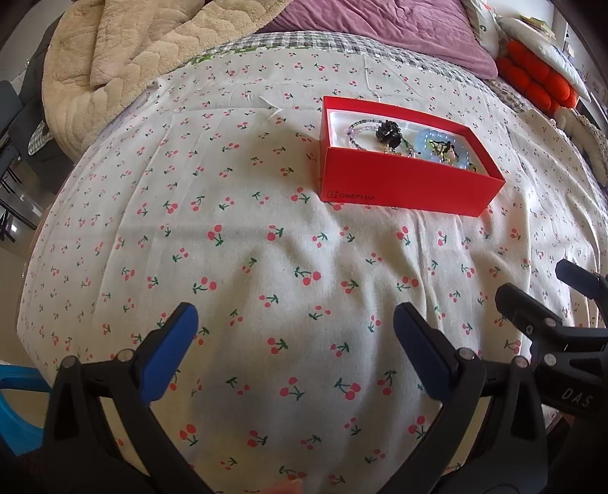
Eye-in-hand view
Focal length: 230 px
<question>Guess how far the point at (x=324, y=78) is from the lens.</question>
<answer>The point at (x=324, y=78) sits 0.322 m from the camera.</answer>
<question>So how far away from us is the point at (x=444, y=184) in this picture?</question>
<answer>Judging by eye, the point at (x=444, y=184) is 0.164 m from the camera.</answer>
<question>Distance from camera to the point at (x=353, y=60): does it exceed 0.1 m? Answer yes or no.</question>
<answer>Yes.</answer>
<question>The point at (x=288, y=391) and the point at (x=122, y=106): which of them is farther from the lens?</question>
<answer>Between the point at (x=288, y=391) and the point at (x=122, y=106), the greater distance from the camera belongs to the point at (x=122, y=106).</answer>
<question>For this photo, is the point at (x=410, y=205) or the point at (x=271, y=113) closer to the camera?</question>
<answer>Of the point at (x=410, y=205) and the point at (x=271, y=113), the one in front from the camera's view is the point at (x=410, y=205).</answer>
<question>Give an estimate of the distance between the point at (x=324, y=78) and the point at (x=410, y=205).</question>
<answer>The 3D distance between the point at (x=324, y=78) and the point at (x=410, y=205) comes to 0.276 m.</answer>
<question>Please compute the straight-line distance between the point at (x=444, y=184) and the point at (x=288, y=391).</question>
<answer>Measured in 3D, the distance from the point at (x=444, y=184) to the point at (x=288, y=391) is 0.196 m.</answer>
